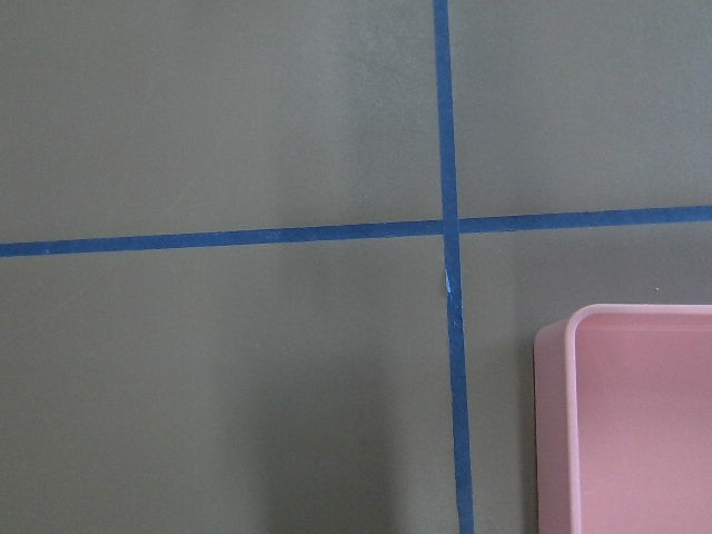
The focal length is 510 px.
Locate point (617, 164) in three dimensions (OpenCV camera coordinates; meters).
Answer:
(0.171, -0.067, 0.338)

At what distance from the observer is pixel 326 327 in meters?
0.347

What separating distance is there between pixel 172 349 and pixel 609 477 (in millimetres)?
294

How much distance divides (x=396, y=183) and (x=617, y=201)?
0.475ft

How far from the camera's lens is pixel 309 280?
35.1 cm

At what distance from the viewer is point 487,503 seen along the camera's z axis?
0.323 m

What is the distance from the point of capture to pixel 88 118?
0.382 metres

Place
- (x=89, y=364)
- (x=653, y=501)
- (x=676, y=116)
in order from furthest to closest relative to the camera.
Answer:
(x=89, y=364)
(x=676, y=116)
(x=653, y=501)

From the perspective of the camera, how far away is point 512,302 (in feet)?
1.100

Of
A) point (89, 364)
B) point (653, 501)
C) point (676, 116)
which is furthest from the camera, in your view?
point (89, 364)

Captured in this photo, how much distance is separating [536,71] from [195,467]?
354 millimetres

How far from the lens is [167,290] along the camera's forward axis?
36.1cm

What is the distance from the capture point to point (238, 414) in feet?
1.138

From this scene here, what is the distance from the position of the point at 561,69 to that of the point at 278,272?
0.236m

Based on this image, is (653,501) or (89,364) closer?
(653,501)

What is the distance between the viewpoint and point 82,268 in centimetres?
37.0

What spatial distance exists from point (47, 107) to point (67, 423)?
23.3 centimetres

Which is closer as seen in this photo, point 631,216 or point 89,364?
point 631,216

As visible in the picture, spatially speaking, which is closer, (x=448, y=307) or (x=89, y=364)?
(x=448, y=307)

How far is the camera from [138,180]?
0.372 m

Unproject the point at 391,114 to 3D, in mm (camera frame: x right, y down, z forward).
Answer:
(23, -105, 357)

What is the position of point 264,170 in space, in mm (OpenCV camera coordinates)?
(-66, -67, 363)

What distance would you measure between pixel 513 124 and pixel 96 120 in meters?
0.301
